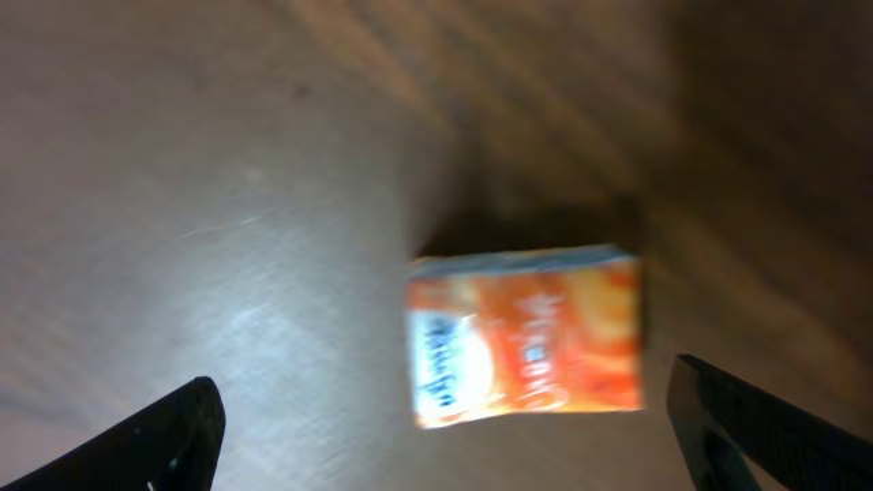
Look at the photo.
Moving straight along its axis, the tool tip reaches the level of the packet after 1.6 in.
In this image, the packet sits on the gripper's right.
